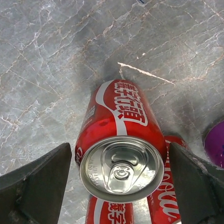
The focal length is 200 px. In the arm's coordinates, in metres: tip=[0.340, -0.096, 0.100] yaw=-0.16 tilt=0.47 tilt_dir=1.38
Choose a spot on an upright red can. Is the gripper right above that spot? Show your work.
Upright red can: at (121, 146)
Where the gripper would land: (118, 145)
Error right in the picture ≈ 0.001 m
Error up in the picture ≈ 0.016 m
Picture right, in the arm's axes = (cos(yaw), sin(yaw)) = (cos(-0.16), sin(-0.16)) = (0.987, -0.159)
Picture up, in the arm's axes = (-sin(yaw), cos(yaw)) = (0.159, 0.987)
Move = error right × picture right + error up × picture up = 0.001 × (0.987, -0.159) + 0.016 × (0.159, 0.987) = (0.004, 0.016) m
Goal = tip + move = (0.340, -0.096) + (0.004, 0.016) = (0.344, -0.080) m
Length of the move = √(0.004² + 0.016²) = 0.016 m
Lined up (within 0.02 m)? 0.016 < 0.02, so yes
